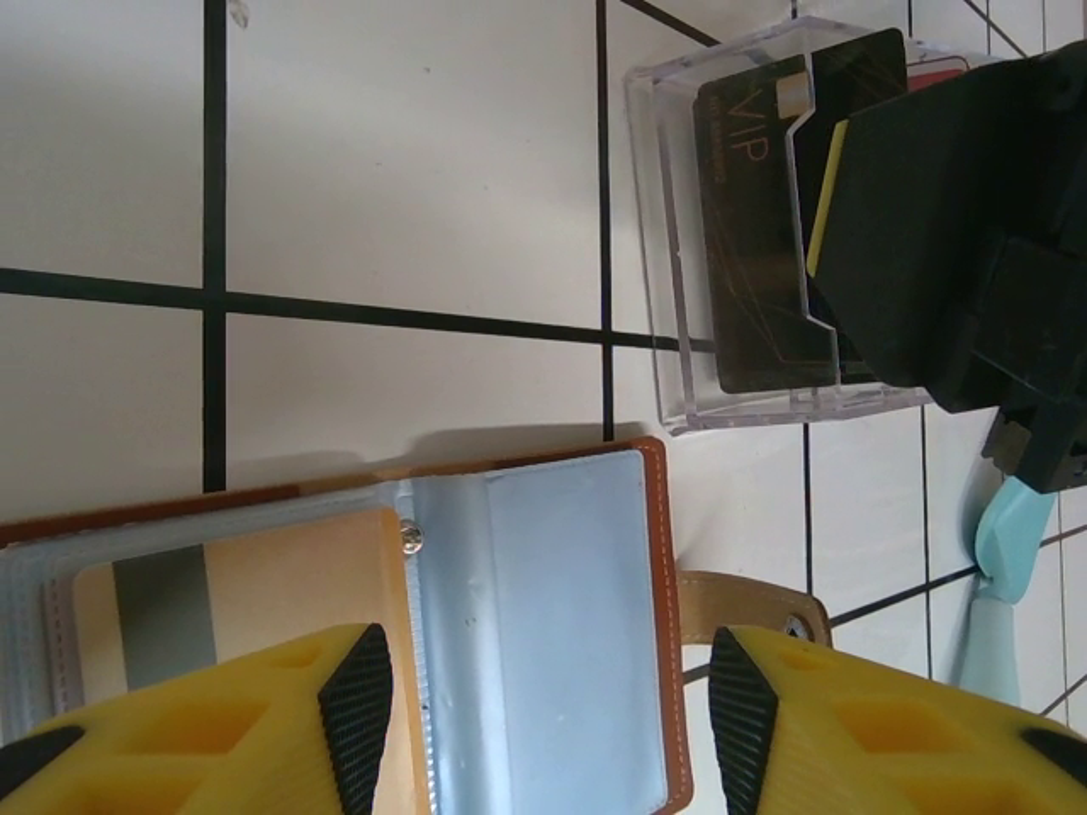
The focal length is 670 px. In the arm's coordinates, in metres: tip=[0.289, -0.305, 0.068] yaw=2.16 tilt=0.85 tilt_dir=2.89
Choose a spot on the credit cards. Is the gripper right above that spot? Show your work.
Credit cards: at (782, 221)
Where the gripper would land: (382, 596)
Offset right in the image ≈ 0.104 m
Offset up in the image ≈ 0.091 m
Image right, in the arm's axes = (cos(yaw), sin(yaw)) = (cos(2.16), sin(2.16)) = (-0.556, 0.831)
Image up, in the arm's axes = (-sin(yaw), cos(yaw)) = (-0.831, -0.556)
Move = offset right × image right + offset up × image up = 0.104 × (-0.556, 0.831) + 0.091 × (-0.831, -0.556) = (-0.133, 0.036) m
Goal = tip + move = (0.289, -0.305) + (-0.133, 0.036) = (0.156, -0.269) m
Length of the move = √((-0.133)² + 0.036²) = 0.138 m
Lined up (within 0.02 m)? 0.138 ≥ 0.02, so no
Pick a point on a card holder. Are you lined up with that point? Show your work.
Card holder: at (544, 629)
Where the gripper would land: (382, 596)
Offset right in the image ≈ 0.042 m
Offset up in the image ≈ -0.013 m
Image right, in the arm's axes = (cos(yaw), sin(yaw)) = (cos(2.16), sin(2.16)) = (-0.556, 0.831)
Image up, in the arm's axes = (-sin(yaw), cos(yaw)) = (-0.831, -0.556)
Move = offset right × image right + offset up × image up = 0.042 × (-0.556, 0.831) + (-0.013) × (-0.831, -0.556) = (-0.013, 0.042) m
Goal = tip + move = (0.289, -0.305) + (-0.013, 0.042) = (0.276, -0.263) m
Length of the move = √((-0.013)² + 0.042²) = 0.044 m
Lined up (within 0.02 m)? 0.044 ≥ 0.02, so no
